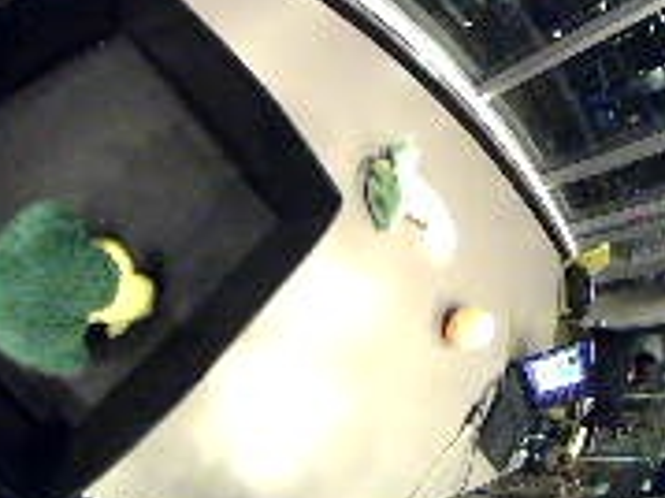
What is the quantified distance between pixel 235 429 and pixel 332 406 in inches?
5.65

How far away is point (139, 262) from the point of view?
25.7 centimetres

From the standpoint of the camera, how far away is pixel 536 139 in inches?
85.40

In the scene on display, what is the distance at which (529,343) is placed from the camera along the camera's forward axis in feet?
2.74

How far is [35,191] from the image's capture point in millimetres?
188

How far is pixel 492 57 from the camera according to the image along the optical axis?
1578 millimetres

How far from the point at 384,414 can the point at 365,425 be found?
0.04 metres

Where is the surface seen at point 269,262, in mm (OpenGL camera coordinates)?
(-61, -14, -270)

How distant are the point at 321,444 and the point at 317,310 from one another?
0.676ft

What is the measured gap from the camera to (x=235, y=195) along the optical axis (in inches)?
12.98

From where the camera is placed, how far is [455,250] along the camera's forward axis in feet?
1.98

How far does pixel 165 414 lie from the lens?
154 millimetres

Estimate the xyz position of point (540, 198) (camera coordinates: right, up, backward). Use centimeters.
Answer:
(183.8, 36.7, -212.6)

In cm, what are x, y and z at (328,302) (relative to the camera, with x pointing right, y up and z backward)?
(-0.4, -7.8, -40.4)

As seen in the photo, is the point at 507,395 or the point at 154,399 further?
the point at 507,395

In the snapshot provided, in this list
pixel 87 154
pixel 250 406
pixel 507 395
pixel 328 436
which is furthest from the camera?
pixel 507 395

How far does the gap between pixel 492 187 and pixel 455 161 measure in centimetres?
19.7

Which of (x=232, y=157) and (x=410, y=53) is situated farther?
(x=410, y=53)

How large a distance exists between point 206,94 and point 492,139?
2062 mm

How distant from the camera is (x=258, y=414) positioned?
12.97 inches

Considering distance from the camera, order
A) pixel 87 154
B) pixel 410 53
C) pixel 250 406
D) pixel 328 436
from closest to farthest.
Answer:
pixel 87 154, pixel 250 406, pixel 328 436, pixel 410 53

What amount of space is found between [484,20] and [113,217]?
2239 millimetres

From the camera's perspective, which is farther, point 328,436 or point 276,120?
point 328,436
